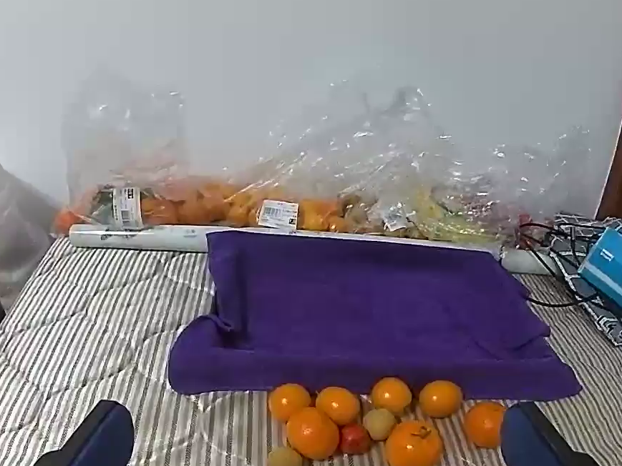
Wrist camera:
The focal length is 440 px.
Of the blue box at pixel (618, 268) and the orange at pixel (311, 432), the smaller one in real life is the orange.
Along the image's vertical axis, the purple towel at pixel (316, 313) is displaced from the orange at pixel (311, 432) in this direction: up.
To reach the orange at pixel (311, 432), the blue box at pixel (618, 268) would have to move horizontally in the image, toward the left.
Relative to the purple towel at pixel (316, 313), the blue box at pixel (618, 268) is on the right in the image.
In distance from the camera, the orange at pixel (311, 432) compared with the purple towel at pixel (316, 313) is closer.
The horizontal direction the blue box at pixel (618, 268) must move in the image to reach the small red fruit at pixel (355, 439) is left.
The blue box at pixel (618, 268) is the target; the vertical direction the small red fruit at pixel (355, 439) needs to travel in the image is up.
